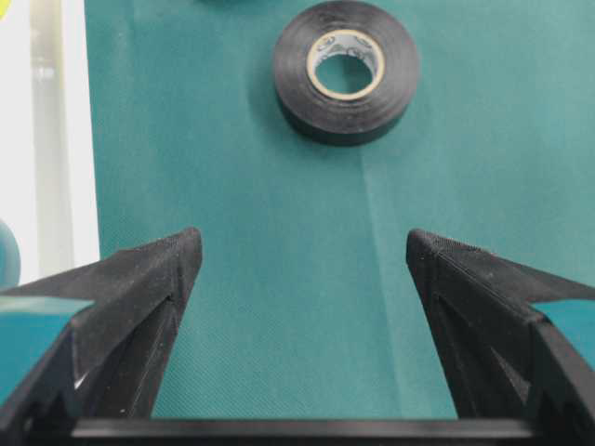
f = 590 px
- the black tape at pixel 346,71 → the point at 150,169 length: 11.1 cm
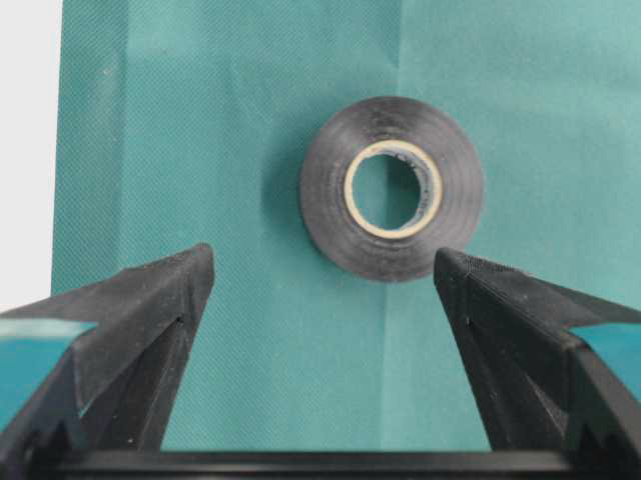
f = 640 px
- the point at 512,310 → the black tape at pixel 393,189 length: 15.0 cm
